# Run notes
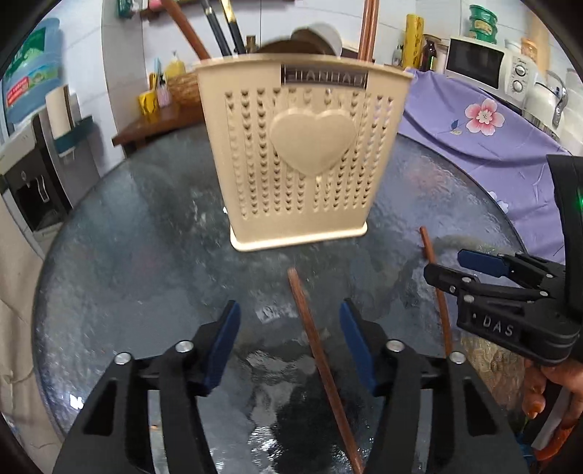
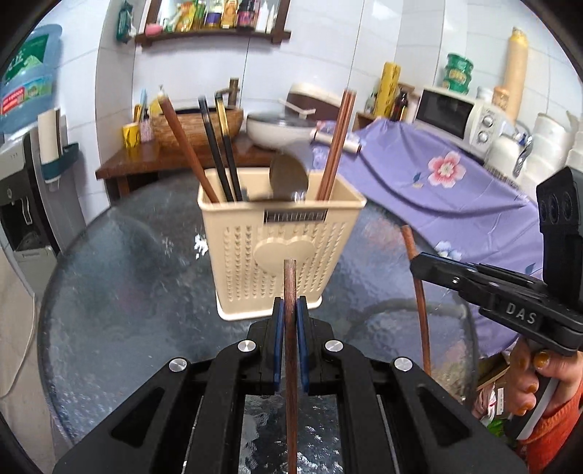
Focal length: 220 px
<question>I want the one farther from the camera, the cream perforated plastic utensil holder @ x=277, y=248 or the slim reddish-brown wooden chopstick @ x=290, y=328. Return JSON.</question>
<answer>{"answer": "cream perforated plastic utensil holder"}</answer>
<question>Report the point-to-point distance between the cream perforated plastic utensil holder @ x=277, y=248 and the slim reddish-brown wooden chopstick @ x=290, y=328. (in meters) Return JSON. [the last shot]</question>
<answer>{"answer_m": 0.093}</answer>
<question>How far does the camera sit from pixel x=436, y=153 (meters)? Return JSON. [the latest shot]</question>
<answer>{"answer_m": 0.704}</answer>
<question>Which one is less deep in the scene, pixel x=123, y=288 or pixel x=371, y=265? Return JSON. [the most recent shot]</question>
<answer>{"answer": "pixel x=123, y=288"}</answer>
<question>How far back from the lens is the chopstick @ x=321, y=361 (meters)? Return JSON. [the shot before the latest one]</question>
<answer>{"answer_m": 0.135}</answer>
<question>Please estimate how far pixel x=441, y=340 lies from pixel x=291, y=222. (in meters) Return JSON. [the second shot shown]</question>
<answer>{"answer_m": 0.286}</answer>
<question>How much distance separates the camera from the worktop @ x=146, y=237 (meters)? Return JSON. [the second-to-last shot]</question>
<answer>{"answer_m": 0.210}</answer>
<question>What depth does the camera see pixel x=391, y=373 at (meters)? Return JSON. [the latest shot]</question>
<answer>{"answer_m": 0.062}</answer>
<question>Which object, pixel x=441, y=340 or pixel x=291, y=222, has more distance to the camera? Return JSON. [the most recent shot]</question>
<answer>{"answer": "pixel x=441, y=340"}</answer>
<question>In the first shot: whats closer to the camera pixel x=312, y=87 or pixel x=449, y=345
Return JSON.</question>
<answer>{"answer": "pixel x=312, y=87"}</answer>
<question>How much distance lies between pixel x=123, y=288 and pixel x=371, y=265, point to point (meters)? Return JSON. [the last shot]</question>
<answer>{"answer_m": 0.394}</answer>
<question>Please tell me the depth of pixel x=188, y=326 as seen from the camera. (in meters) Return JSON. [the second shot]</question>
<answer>{"answer_m": 0.232}</answer>
